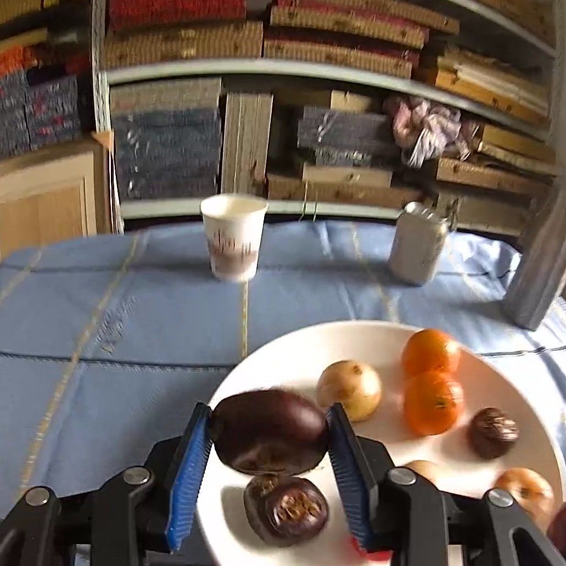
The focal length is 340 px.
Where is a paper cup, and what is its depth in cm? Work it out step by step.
Location: (234, 236)
Edge pixels: (203, 232), (261, 242)
Size in pixels = √((261 − 203)² + (242 − 232)²) = 59 px
True size ≈ 6.4 cm
Depth = focal length × true size / size in pixels = 340 × 6.4 / 59 = 36.9 cm
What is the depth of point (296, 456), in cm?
10.6
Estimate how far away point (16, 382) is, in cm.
24.5
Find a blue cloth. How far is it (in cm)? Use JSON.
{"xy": [53, 352], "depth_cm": 28.0}
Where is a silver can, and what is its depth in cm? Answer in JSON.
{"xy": [417, 251], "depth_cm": 37.1}
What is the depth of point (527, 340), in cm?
32.7
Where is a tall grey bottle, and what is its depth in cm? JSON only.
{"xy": [548, 256], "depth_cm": 29.2}
